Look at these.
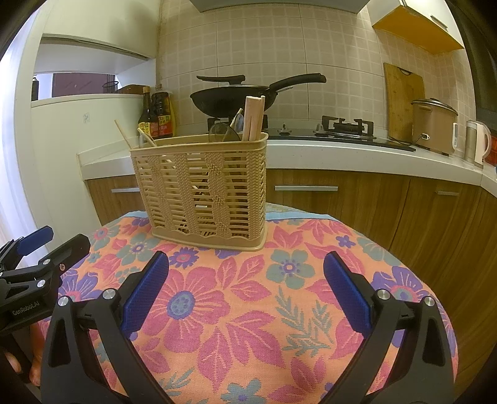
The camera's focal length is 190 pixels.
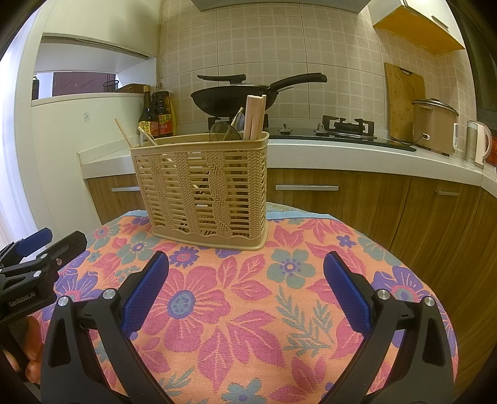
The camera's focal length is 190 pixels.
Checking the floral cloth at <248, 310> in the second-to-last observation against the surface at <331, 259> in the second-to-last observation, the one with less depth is the surface at <331, 259> in the second-to-last observation.
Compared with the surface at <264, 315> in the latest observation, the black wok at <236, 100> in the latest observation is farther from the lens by 360 mm.
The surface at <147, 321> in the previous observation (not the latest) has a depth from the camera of 148 mm.
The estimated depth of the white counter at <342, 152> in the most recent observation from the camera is 352 mm.
